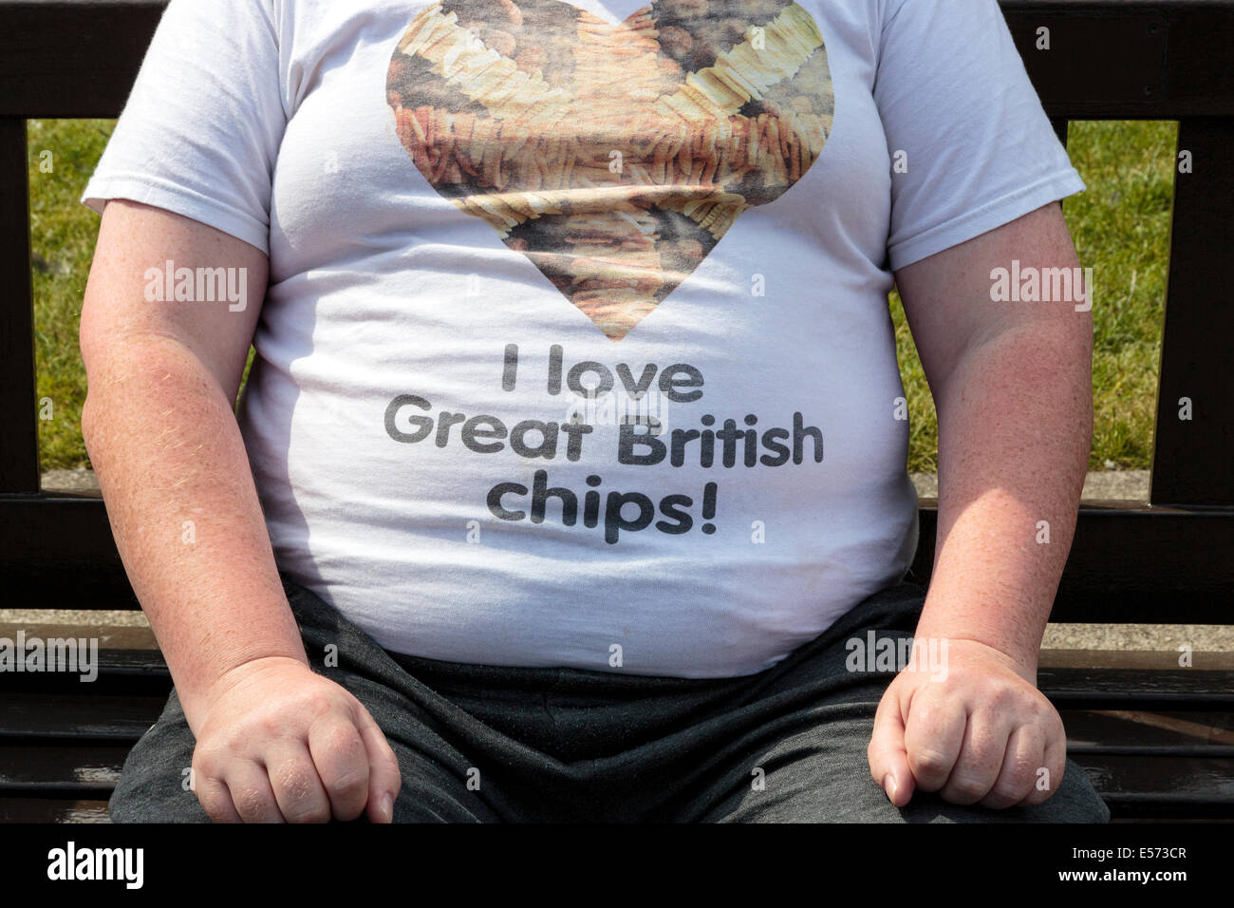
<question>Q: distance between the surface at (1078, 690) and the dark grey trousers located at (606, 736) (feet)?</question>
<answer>1.6 ft</answer>
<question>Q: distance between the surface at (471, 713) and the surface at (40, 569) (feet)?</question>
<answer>1.7 ft</answer>
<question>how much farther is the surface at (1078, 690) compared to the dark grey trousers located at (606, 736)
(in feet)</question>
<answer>1.1 ft</answer>
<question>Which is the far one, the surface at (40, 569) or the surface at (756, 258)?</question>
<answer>the surface at (40, 569)</answer>
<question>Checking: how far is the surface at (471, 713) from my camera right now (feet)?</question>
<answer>4.0 ft</answer>
